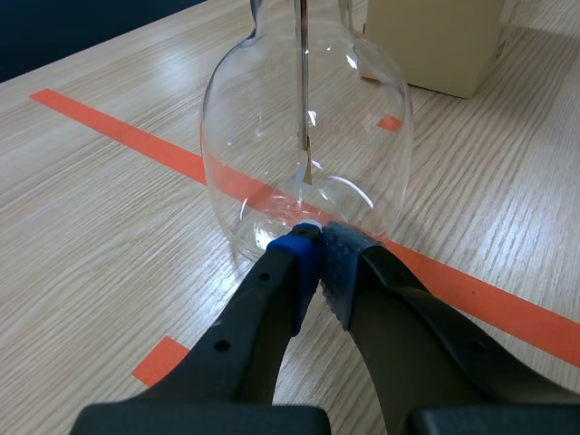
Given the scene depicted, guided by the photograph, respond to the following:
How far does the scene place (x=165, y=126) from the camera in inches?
11.12

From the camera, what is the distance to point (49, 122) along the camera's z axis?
0.302m

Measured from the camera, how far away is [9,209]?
227 millimetres

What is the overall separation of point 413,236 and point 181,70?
29.4 centimetres

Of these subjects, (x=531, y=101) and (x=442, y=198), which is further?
(x=531, y=101)

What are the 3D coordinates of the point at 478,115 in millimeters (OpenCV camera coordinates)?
(135, -80, 258)

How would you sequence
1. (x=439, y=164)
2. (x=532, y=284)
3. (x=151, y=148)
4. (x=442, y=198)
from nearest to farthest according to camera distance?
(x=532, y=284) < (x=442, y=198) < (x=439, y=164) < (x=151, y=148)

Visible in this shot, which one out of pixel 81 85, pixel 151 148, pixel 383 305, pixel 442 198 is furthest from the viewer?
pixel 81 85

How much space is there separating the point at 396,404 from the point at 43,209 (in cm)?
23.6

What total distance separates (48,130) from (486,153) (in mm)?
335

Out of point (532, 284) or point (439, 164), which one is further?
point (439, 164)

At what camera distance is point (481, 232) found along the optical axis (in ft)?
0.600

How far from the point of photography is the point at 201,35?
0.423 metres

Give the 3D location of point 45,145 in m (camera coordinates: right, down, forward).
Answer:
(-0.195, -0.063, 0.278)

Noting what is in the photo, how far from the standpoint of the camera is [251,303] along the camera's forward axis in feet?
0.266

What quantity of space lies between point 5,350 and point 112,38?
41.9cm

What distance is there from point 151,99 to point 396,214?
9.64 inches

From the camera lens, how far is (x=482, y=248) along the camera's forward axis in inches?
6.92

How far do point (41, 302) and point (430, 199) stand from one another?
212 mm

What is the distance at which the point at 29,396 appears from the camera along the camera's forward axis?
143 mm

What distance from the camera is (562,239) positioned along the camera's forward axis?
6.90 inches

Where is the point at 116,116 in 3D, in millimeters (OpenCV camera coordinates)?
(-150, -92, 301)

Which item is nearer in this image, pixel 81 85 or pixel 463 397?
pixel 463 397
